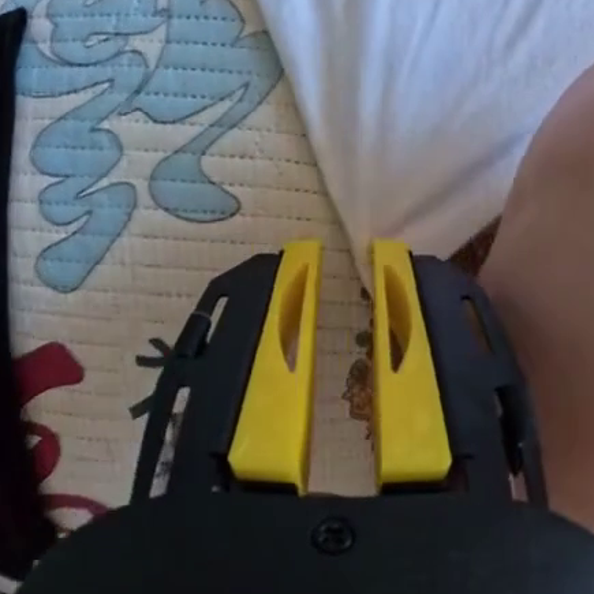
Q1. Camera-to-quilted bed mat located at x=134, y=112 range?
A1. approx. 164 mm

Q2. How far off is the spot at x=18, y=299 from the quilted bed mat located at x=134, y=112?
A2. approx. 114 mm

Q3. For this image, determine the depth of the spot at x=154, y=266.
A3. approx. 182 mm

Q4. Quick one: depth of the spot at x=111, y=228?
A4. approx. 175 mm

